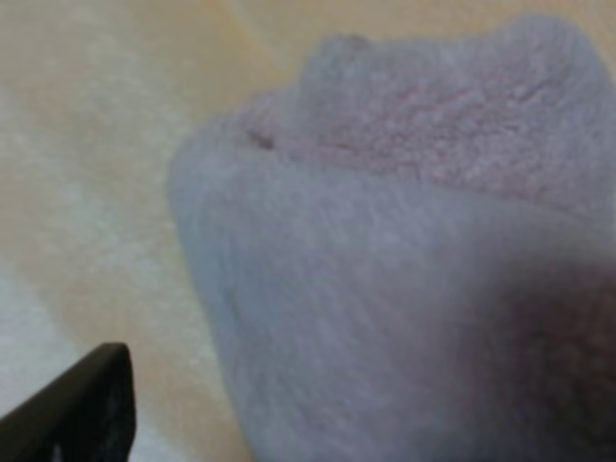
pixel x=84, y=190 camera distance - 0.171 m
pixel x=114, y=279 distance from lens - 0.181 m
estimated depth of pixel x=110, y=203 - 0.172 m
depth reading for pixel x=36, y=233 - 0.177 m
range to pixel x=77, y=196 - 0.172 m
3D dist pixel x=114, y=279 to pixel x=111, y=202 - 0.025 m
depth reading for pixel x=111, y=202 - 0.172 m
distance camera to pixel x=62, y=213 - 0.174 m
